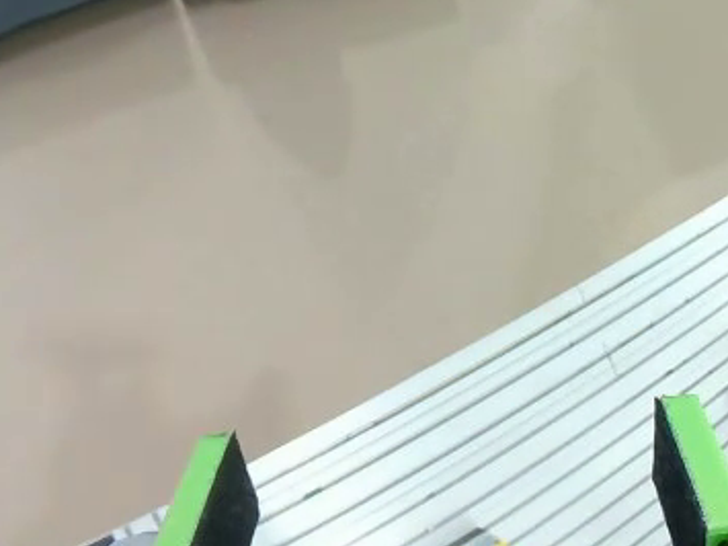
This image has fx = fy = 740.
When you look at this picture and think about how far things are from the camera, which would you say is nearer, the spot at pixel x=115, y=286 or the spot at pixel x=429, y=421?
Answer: the spot at pixel x=115, y=286
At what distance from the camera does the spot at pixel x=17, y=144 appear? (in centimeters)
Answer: 50.7 centimeters
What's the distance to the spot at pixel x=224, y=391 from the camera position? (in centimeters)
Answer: 53.6 centimeters
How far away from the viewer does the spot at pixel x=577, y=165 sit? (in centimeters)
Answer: 62.8 centimeters
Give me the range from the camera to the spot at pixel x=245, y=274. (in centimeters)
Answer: 54.6 centimeters
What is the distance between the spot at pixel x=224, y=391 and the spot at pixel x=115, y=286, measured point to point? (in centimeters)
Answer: 10.9 centimeters
